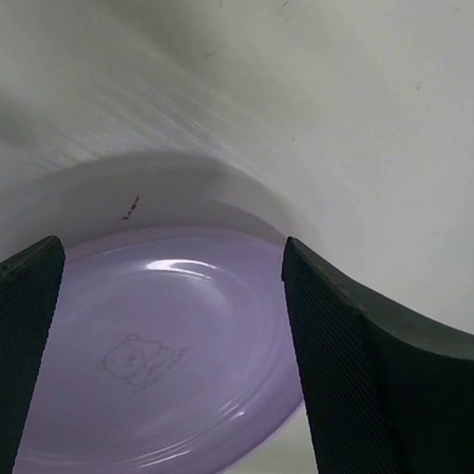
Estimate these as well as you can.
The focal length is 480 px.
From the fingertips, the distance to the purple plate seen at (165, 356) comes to eleven centimetres.
